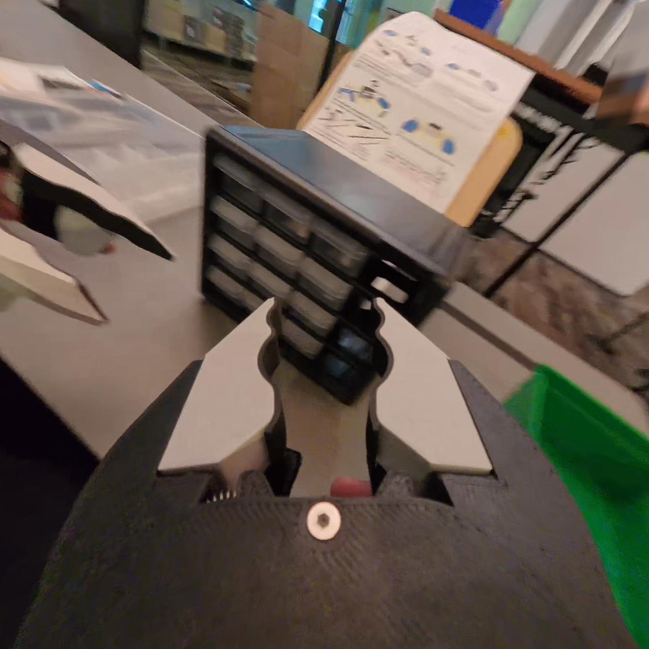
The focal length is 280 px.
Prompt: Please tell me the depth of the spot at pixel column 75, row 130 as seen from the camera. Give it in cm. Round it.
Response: 48 cm

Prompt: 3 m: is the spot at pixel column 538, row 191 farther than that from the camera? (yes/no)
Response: Yes

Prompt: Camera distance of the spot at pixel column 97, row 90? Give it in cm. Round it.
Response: 74 cm

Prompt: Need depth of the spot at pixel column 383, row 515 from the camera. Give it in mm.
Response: 50 mm

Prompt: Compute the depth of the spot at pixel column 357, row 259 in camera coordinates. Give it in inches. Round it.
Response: 10 in

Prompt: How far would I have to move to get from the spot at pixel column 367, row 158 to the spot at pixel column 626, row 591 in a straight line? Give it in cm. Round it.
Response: 67 cm

